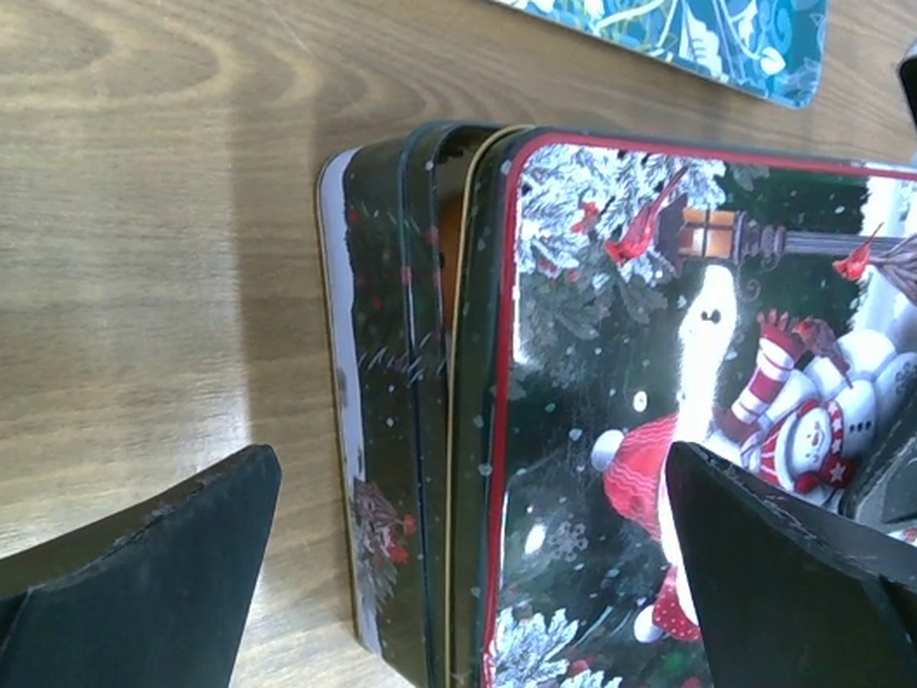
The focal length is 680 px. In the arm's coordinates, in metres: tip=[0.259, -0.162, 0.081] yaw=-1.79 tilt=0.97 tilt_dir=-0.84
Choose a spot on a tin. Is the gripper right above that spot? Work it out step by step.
Tin: at (377, 394)
Spot straight below the gripper: (310, 412)
Offset right in the picture ≈ 0.007 m
Offset up in the picture ≈ 0.008 m
Picture right, in the arm's axes = (cos(yaw), sin(yaw)) = (cos(-1.79), sin(-1.79)) = (-0.217, -0.976)
Picture up, in the arm's axes = (-sin(yaw), cos(yaw)) = (0.976, -0.217)
Move = offset right · picture right + offset up · picture up = 0.007 · (-0.217, -0.976) + 0.008 · (0.976, -0.217) = (0.006, -0.009) m
Target = tip + move = (0.259, -0.162) + (0.006, -0.009) = (0.265, -0.171) m
Length of the move = √(0.006² + (-0.009)²) = 0.011 m
Lined up (within 0.02 m)? 0.011 < 0.02, so yes
